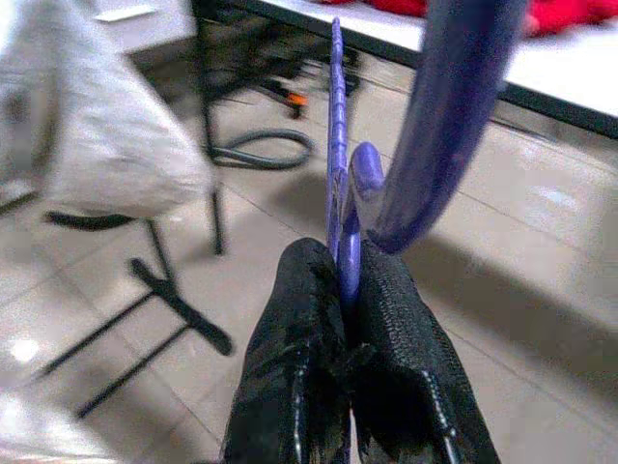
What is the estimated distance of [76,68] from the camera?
1.395 ft

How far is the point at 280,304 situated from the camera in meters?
0.068

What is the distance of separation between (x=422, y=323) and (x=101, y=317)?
3.320 feet

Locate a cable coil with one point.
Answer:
[260, 150]

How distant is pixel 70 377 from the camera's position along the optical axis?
826 millimetres

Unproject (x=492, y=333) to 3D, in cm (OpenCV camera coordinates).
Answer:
(43.8, 25.0, 93.0)

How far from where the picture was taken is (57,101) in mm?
449

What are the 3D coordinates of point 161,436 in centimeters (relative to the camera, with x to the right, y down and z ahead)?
(-28.7, 40.6, 76.7)

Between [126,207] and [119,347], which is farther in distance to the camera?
[119,347]

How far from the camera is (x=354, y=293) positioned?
0.073 metres

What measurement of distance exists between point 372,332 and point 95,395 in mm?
932

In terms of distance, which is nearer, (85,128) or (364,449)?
(364,449)

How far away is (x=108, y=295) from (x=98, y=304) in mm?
28

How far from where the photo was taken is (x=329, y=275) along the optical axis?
0.074 m

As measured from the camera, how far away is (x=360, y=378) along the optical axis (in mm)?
62

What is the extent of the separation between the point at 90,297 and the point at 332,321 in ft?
3.449

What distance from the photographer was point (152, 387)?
2.688 feet

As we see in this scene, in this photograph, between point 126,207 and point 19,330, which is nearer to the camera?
point 126,207
